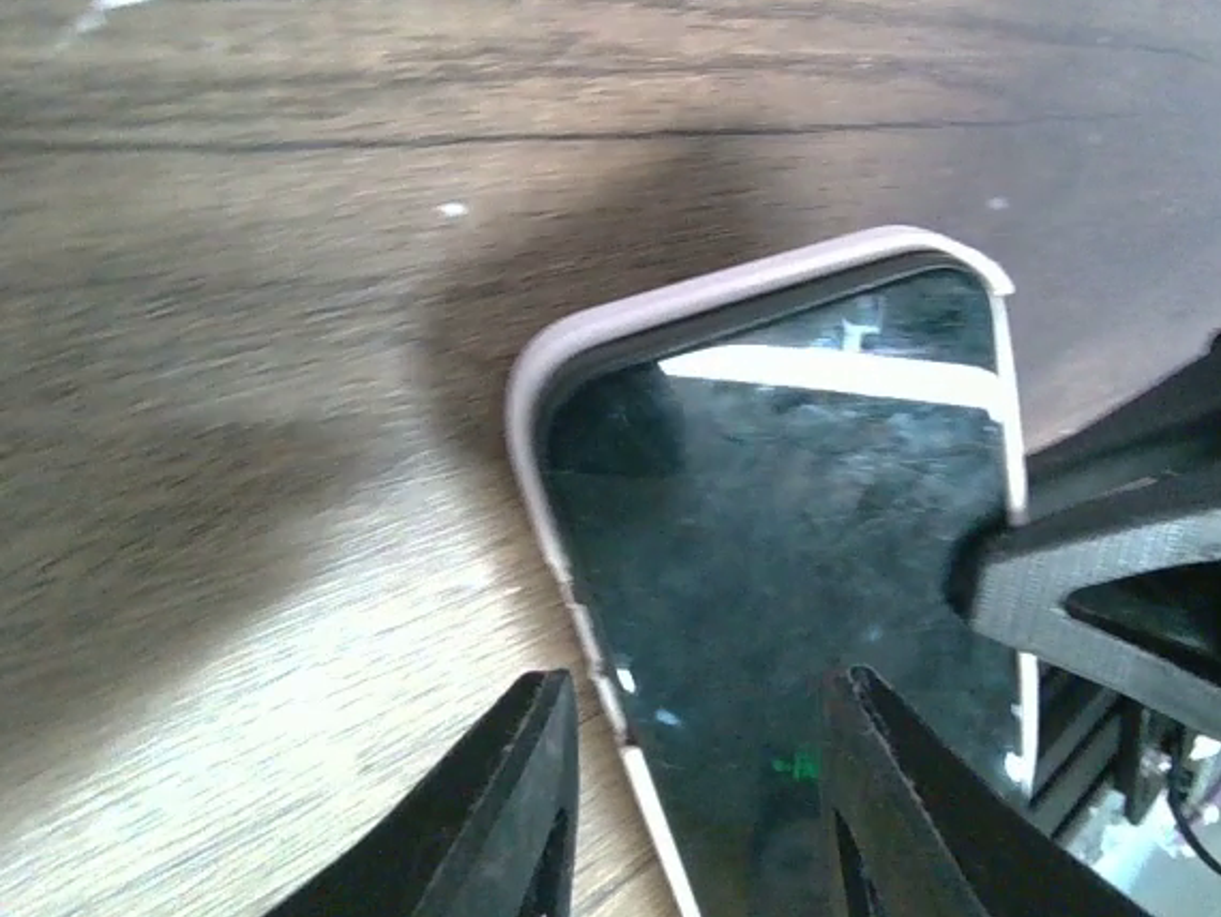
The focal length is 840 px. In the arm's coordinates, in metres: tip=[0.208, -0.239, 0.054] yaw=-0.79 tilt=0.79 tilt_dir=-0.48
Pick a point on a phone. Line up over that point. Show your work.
Phone: at (759, 448)
Where the gripper would land: (483, 594)
Error right in the picture ~ 0.028 m
Error up in the picture ~ 0.023 m
Picture right, in the arm's axes = (cos(yaw), sin(yaw)) = (cos(-0.79), sin(-0.79)) = (0.704, -0.710)
Picture up, in the arm's axes = (-sin(yaw), cos(yaw)) = (0.710, 0.704)
Move = error right * picture right + error up * picture up = 0.028 * (0.704, -0.710) + 0.023 * (0.710, 0.704) = (0.036, -0.004) m
New position = tip + move = (0.208, -0.239) + (0.036, -0.004) = (0.244, -0.243) m
Length of the move = sqrt(0.036**2 + (-0.004)**2) = 0.036 m
Lined up before moving (within 0.02 m)? 0.036 >= 0.02, so no
